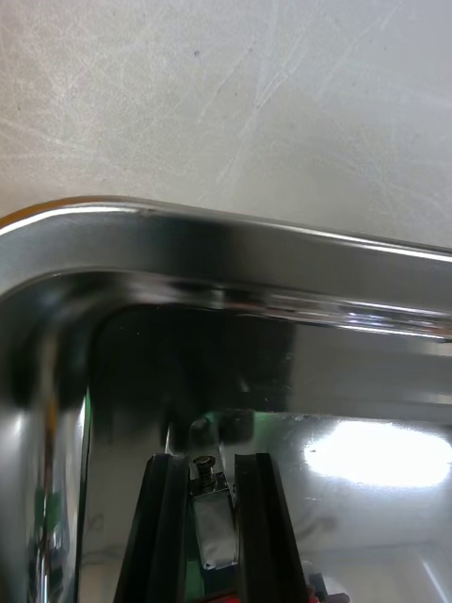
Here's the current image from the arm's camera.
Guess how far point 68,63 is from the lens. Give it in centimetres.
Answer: I'd say 7.9 centimetres.
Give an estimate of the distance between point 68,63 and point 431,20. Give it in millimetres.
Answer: Somewhere around 82 millimetres.
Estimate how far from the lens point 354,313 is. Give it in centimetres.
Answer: Depth: 10.2 centimetres.
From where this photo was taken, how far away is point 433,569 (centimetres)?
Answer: It's 14.5 centimetres away.
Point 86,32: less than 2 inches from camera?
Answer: No
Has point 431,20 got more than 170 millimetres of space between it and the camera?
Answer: No
